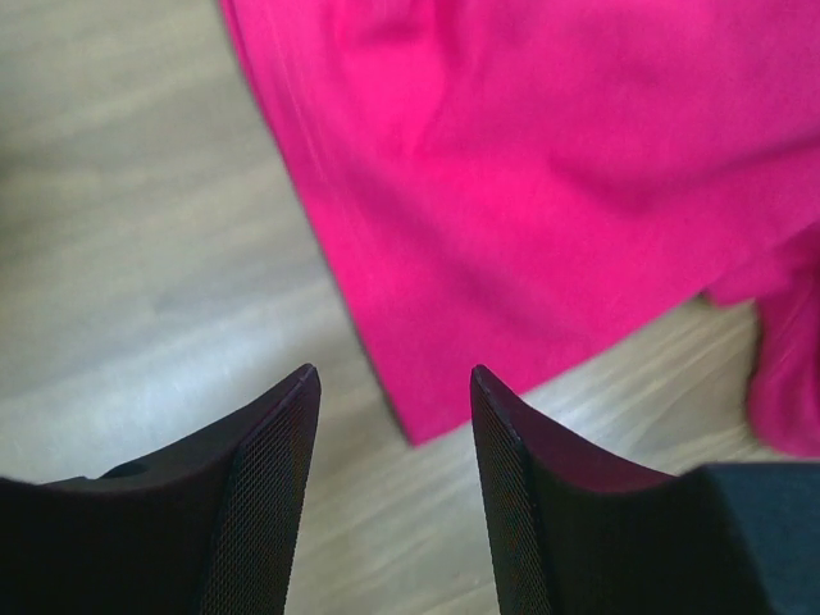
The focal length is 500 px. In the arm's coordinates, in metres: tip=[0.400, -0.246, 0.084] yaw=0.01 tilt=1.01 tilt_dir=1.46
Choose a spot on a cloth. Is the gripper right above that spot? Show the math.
Cloth: pixel (525, 176)
Where the gripper would land: (372, 377)
Gap right in the image ≈ 0.068 m
Gap up in the image ≈ 0.089 m
Image right, in the arm's axes = (cos(yaw), sin(yaw)) = (cos(0.01), sin(0.01)) = (1.000, 0.010)
Image up, in the arm's axes = (-sin(yaw), cos(yaw)) = (-0.010, 1.000)
Move = gap right × image right + gap up × image up = 0.068 × (1.000, 0.010) + 0.089 × (-0.010, 1.000) = (0.067, 0.090) m
Target = tip + move = (0.400, -0.246) + (0.067, 0.090) = (0.467, -0.156) m
Distance to move = √(0.067² + 0.090²) = 0.112 m
Lined up (within 0.02 m)? 0.112 ≥ 0.02, so no
